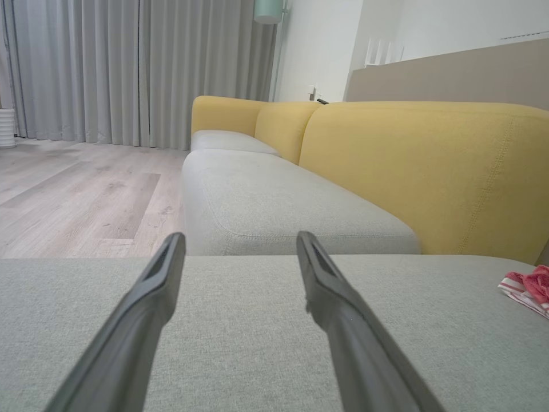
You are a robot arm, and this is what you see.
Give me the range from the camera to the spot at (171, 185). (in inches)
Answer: About 76.3 inches.
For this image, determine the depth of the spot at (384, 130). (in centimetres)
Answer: Its depth is about 102.0 centimetres.
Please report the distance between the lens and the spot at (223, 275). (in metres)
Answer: 0.355 metres, roughly.
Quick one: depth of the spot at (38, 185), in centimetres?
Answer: Roughly 155.4 centimetres.
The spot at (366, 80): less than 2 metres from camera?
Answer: yes
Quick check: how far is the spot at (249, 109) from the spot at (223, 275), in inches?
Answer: Best guess: 101.1 inches.
